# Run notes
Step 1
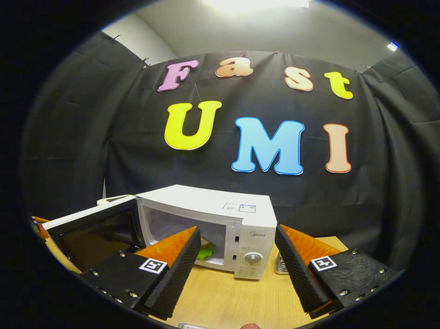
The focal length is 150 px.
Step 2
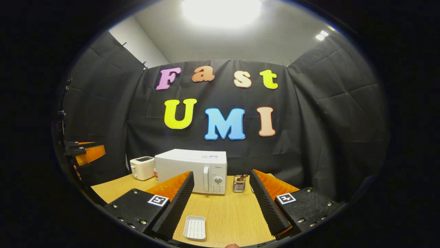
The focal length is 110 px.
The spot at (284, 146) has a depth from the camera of 0.90 m.
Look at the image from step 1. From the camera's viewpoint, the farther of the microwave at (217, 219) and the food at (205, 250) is the food.
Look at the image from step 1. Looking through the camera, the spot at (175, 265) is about 0.08 m away.
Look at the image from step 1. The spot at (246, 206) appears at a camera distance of 0.41 m.
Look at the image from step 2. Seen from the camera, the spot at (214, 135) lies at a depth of 0.94 m.
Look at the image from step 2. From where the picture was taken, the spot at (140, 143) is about 0.91 m away.
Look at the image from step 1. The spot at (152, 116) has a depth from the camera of 0.84 m.
